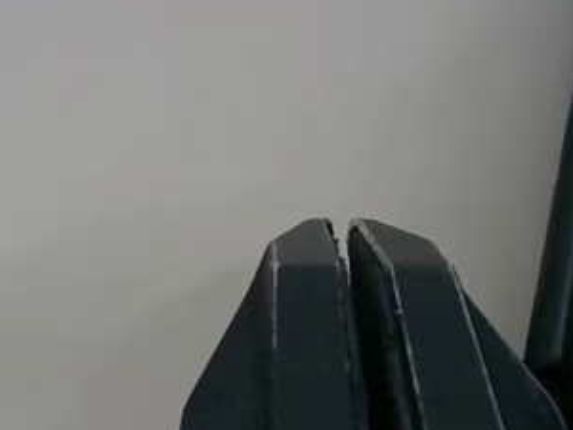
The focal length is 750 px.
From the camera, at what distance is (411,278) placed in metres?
0.072

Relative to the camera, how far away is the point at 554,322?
0.079 m

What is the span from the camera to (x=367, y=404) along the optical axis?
66mm

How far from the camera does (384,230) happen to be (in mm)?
81

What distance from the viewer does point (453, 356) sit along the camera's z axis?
64 millimetres

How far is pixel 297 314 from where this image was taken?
67mm
